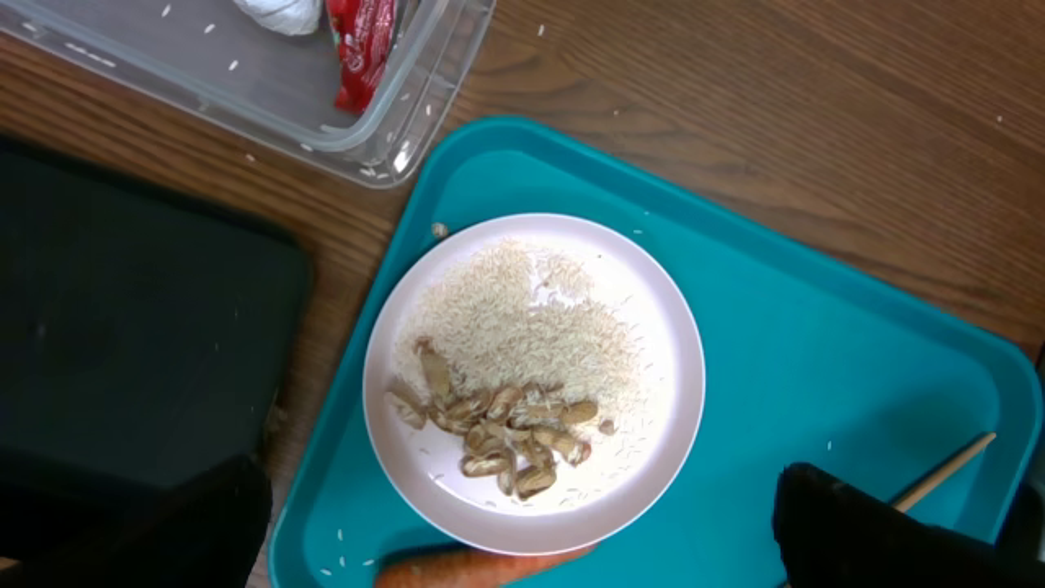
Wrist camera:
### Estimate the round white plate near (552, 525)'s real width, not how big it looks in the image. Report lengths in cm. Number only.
18.7

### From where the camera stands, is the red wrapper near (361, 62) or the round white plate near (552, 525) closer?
red wrapper

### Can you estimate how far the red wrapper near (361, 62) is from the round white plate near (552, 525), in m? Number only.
0.262

